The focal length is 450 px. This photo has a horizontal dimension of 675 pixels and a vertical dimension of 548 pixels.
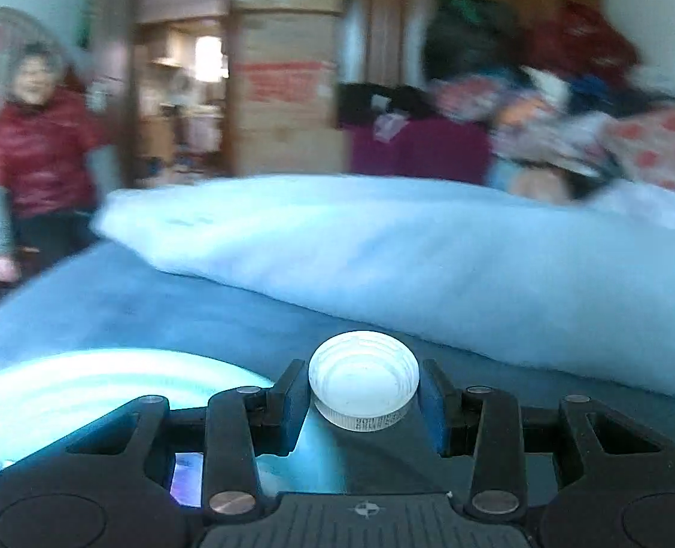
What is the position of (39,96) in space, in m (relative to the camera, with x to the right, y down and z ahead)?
(-1.082, -0.621, 1.257)

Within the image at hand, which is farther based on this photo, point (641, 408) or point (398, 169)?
point (398, 169)

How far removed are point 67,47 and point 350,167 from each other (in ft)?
6.140

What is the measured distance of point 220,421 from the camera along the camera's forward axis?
0.086 meters

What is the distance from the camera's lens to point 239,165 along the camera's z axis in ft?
5.713

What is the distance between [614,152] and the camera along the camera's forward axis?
1.259 metres

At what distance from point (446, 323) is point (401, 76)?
167.5cm

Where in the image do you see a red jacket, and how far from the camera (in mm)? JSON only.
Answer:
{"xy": [34, 153], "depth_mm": 1328}

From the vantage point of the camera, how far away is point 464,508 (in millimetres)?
60

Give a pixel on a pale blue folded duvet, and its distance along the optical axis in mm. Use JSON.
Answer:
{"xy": [477, 261], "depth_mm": 656}

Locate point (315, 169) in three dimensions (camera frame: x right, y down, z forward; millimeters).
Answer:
(-89, -402, 1703)

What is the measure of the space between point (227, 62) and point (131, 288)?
4.528ft

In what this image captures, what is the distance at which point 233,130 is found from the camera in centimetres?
178.1

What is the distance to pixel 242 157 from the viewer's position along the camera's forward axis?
173.1 cm

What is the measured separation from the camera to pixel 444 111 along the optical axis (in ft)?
5.332

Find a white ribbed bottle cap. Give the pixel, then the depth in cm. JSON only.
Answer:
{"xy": [364, 380], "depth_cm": 13.8}

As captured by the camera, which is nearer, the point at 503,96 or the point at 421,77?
the point at 503,96

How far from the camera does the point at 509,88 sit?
1617 millimetres

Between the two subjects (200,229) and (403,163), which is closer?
(200,229)

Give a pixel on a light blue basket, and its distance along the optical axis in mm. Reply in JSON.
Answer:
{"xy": [28, 392], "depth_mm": 363}

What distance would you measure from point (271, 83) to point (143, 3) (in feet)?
5.978
